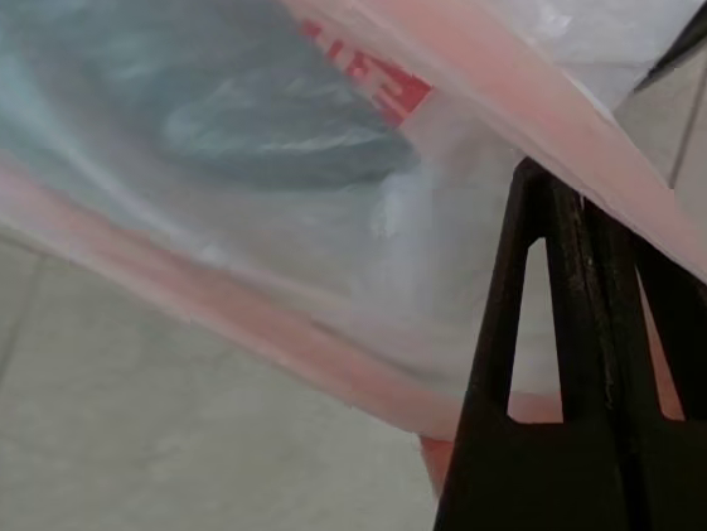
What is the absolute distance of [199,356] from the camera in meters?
0.45

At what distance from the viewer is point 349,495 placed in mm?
432

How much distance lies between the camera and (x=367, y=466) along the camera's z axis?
0.43 m

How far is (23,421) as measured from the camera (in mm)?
480

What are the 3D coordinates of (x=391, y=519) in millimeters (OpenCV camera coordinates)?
(21, 128, 426)

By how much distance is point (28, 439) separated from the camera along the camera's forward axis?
1.572ft

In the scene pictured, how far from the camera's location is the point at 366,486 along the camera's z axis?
429 mm

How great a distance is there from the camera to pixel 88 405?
1.541 ft

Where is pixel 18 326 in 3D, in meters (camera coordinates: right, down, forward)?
(-0.175, 0.031, 0.481)

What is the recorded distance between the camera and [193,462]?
1.489 ft

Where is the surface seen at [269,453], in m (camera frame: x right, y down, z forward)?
(-0.041, 0.096, 0.443)

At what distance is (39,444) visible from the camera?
1.566 ft
